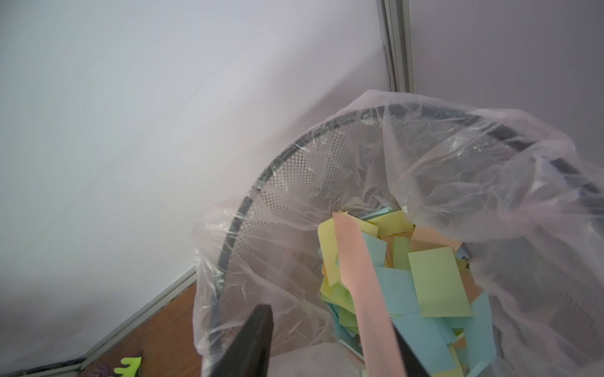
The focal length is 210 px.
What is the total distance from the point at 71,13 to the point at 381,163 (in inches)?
13.30

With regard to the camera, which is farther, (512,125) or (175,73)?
(175,73)

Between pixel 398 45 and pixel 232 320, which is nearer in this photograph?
pixel 232 320

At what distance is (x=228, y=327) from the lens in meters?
0.15

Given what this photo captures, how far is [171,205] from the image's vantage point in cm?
41.0

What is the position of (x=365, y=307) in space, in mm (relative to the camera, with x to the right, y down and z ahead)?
(23, 44, 85)

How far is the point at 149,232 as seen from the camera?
42.8 centimetres

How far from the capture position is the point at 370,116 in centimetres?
16.8

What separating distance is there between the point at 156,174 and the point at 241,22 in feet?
0.85

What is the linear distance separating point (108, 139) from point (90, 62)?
0.307 feet

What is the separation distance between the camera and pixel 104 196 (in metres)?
0.34

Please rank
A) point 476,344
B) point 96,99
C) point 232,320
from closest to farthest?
point 232,320 < point 476,344 < point 96,99

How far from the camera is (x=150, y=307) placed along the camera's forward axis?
0.58m

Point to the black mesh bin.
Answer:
[287,183]

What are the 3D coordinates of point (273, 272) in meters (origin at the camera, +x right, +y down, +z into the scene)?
(-0.034, 0.076, 0.207)

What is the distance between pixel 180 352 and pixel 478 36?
76.1cm

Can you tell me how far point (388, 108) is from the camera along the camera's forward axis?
158 mm

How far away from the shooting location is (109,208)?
0.36 meters
